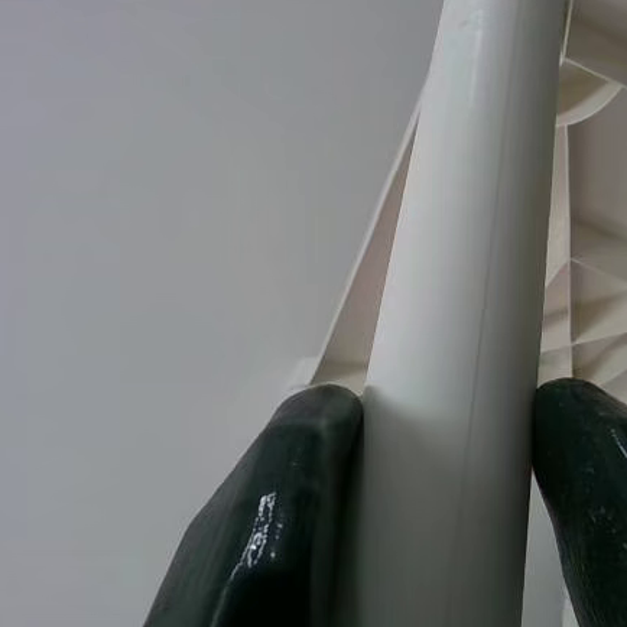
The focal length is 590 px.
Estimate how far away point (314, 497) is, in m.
0.067
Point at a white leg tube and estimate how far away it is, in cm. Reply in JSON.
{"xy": [431, 603], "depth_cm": 7.8}
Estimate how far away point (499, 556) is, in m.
0.083
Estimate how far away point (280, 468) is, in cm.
6.8
